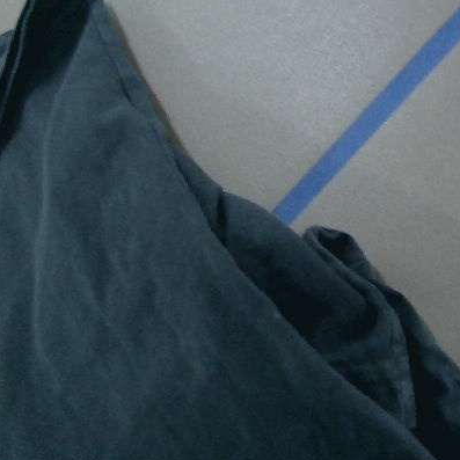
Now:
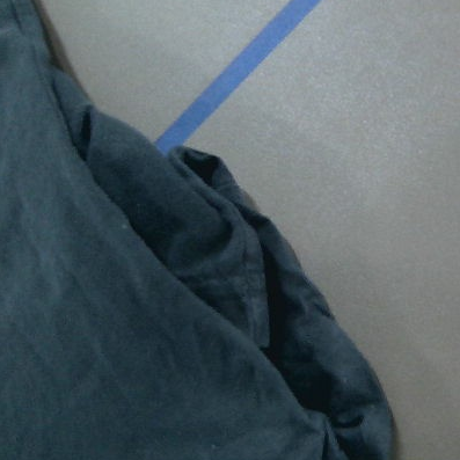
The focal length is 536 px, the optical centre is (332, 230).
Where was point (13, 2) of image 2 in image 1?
[121, 77]
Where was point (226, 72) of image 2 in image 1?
[339, 142]
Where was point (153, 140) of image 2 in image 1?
[269, 211]
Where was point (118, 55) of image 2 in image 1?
[226, 124]
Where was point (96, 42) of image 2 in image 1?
[202, 111]
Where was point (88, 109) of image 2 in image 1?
[220, 192]
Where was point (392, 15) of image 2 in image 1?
out of view
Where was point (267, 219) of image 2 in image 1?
[399, 294]
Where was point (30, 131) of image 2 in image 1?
[159, 211]
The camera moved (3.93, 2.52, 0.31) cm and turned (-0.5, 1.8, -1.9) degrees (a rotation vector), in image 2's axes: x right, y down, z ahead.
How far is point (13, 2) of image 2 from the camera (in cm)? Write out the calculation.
In image 1: (121, 77)
Lens distortion: small
Corrected for the turn = (121, 77) rotated by (0.5, -1.8, 1.9) degrees = (106, 63)
Parallax in x = 106 - 13 = 93 px
Pixels from centre = 106 - 332 = -226 px
Depth = (focal length * move right - pixels from centre * move ahead) / parallax = (536 * 3.93 - (-226) * 0.31) / 93 = (2106.48 - (-70.06)) / 93 = 2176.54 / 93 = 23.4 cm
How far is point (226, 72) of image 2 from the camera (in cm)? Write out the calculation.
In image 1: (339, 142)
Lens distortion: small
Corrected for the turn = (339, 142) rotated by (0.5, -1.8, 1.9) degrees = (325, 137)
Parallax in x = 325 - 226 = 99 px
Pixels from centre = 325 - 332 = -7 px
Depth = (focal length * move right - pixels from centre * move ahead) / parallax = (536 * 3.93 - (-7) * 0.31) / 99 = (2106.48 - (-2.17)) / 99 = 2108.65 / 99 = 21.3 cm
